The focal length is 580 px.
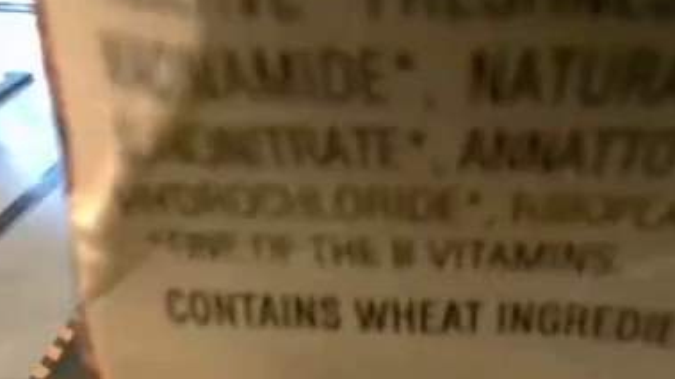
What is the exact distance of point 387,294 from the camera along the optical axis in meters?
0.05

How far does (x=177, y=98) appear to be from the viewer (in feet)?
0.16

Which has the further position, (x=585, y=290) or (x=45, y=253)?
(x=45, y=253)

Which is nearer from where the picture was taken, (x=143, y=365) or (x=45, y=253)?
(x=143, y=365)

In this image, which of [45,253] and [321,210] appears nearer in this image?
[321,210]

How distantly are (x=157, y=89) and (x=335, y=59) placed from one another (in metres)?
0.01

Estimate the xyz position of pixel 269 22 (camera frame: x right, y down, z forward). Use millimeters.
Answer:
(-5, -13, 46)

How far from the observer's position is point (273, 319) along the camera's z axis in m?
0.06

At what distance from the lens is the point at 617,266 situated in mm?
47

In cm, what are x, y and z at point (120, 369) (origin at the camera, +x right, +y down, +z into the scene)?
(-2.1, 1.7, 5.9)

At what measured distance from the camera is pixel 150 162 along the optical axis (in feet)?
0.17

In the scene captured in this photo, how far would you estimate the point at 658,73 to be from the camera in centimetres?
4.0

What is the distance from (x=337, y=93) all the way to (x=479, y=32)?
0.01 metres

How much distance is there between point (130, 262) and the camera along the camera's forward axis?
5.5 cm

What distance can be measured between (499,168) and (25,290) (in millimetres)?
2141

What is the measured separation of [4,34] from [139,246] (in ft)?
13.30

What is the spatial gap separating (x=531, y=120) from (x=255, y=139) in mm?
23

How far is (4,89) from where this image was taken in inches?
117.46

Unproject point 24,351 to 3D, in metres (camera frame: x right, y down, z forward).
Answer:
(-0.874, 0.454, 1.741)

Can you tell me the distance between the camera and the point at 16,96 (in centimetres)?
294.8
